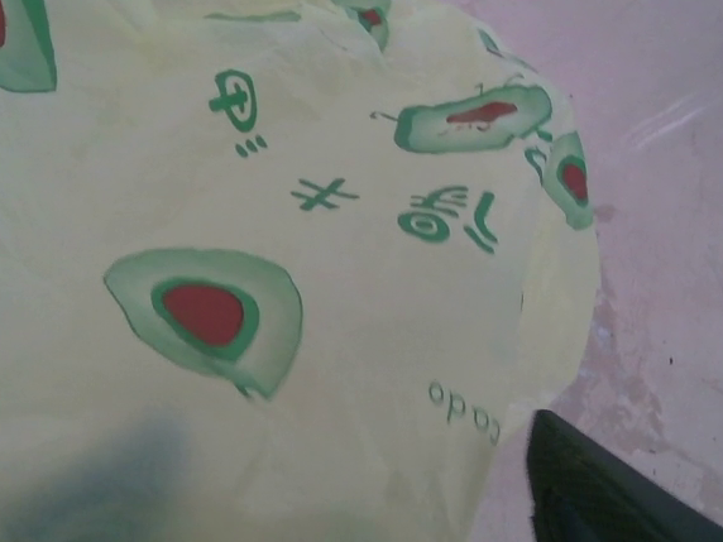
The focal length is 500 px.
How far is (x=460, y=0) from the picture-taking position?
0.364m

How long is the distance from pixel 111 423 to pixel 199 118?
16.0cm

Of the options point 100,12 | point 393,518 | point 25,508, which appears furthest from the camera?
point 100,12

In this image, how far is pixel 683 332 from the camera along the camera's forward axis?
361 mm

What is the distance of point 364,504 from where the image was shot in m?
0.228

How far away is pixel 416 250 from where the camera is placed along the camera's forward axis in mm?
256

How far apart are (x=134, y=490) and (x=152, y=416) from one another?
31mm

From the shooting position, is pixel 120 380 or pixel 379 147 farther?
pixel 379 147

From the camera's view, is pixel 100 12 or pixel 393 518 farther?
pixel 100 12

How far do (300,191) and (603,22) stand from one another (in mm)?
334

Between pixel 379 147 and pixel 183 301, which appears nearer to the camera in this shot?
pixel 183 301

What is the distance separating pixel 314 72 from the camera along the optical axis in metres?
0.282

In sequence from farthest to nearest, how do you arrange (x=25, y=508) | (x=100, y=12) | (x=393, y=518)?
(x=100, y=12)
(x=393, y=518)
(x=25, y=508)

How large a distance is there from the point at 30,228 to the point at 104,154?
0.050 m

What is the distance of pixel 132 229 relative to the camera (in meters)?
0.240

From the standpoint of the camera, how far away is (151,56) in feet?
0.882

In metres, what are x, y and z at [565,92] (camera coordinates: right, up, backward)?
(0.156, 0.137, -0.381)

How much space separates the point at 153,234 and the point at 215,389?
0.268ft

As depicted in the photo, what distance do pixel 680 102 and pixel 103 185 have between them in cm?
46.2

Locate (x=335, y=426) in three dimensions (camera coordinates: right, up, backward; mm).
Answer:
(-12, -73, -235)

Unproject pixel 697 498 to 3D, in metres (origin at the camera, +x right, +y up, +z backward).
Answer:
(0.218, -0.148, -0.326)

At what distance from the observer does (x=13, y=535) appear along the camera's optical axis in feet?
0.622

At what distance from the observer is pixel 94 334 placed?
221 millimetres
